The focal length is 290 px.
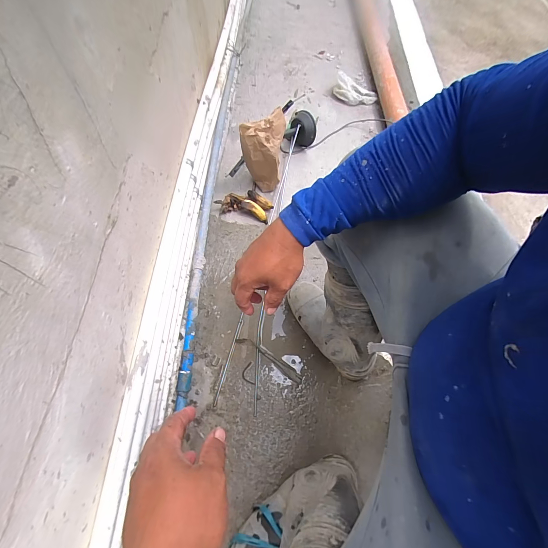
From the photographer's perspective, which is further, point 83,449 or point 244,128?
point 244,128

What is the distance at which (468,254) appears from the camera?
39.0cm

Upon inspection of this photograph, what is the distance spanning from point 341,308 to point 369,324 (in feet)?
0.208

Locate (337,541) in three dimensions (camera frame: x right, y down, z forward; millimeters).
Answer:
(83, 350, 376)

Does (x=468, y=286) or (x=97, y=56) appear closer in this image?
(x=97, y=56)

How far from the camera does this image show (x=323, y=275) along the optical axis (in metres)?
0.855

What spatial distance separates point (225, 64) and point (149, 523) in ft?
3.571

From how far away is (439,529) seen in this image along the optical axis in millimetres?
270

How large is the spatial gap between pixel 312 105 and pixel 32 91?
1104mm

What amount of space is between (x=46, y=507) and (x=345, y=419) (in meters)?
0.574

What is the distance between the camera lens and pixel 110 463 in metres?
0.407

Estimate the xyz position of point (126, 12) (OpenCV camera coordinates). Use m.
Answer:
(-0.189, -0.334, 0.368)

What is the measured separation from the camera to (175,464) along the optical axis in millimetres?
242

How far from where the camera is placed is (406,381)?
355 millimetres

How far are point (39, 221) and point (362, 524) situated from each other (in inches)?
17.58

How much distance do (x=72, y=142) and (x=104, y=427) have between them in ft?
1.192

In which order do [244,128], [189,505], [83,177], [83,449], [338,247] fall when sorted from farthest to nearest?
[244,128]
[338,247]
[83,449]
[83,177]
[189,505]

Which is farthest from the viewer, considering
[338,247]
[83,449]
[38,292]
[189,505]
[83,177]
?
[338,247]

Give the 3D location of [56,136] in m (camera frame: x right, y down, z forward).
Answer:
(-0.201, -0.127, 0.265)

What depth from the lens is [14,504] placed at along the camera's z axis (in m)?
0.258

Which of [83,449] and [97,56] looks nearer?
[97,56]

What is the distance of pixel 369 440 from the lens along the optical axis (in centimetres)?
66.9

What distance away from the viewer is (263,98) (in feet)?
3.727
